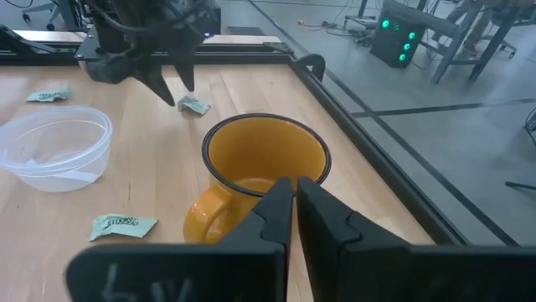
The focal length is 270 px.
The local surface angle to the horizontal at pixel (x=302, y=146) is 71 degrees.
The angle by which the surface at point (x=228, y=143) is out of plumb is 16 degrees.
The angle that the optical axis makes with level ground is 39 degrees.
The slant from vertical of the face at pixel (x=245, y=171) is 12 degrees.
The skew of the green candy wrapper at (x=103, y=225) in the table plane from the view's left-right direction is 0 degrees.
